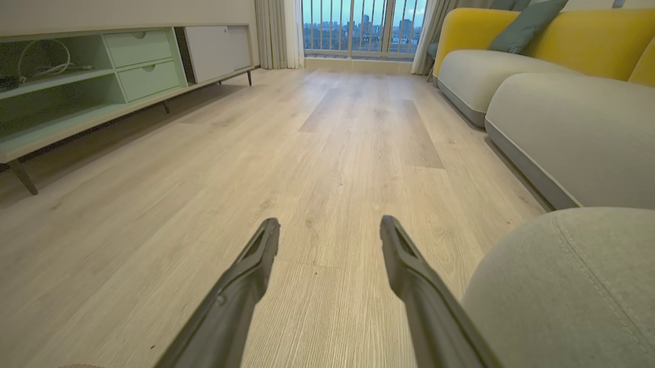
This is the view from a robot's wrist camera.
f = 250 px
Next: depth of the spot at (560, 70) minus depth of the spot at (110, 258). Use mm. Number only.
=> 663
How far is the spot at (131, 146) from me, looking through this camera (mm)? Number only.
=> 1266
I need to know if the spot at (407, 186) is closer than 2400 mm to the camera.
=> yes
Estimate the distance between the camera and the spot at (320, 60). Use mm. Number only.
=> 3472
Would the spot at (204, 207) be more than 540 mm from the camera in this shot?
=> yes
Let me know the depth of the spot at (374, 346). Use mm. Number only.
=> 491
Distance from the spot at (320, 60) to the spot at (407, 186) (mm)? Number only.
=> 3050
